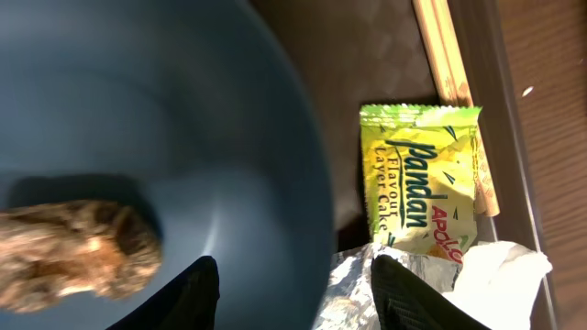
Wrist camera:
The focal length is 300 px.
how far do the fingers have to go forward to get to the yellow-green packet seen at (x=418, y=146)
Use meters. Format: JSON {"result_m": 0.062}
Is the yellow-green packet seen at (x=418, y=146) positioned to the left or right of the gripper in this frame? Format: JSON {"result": "right"}
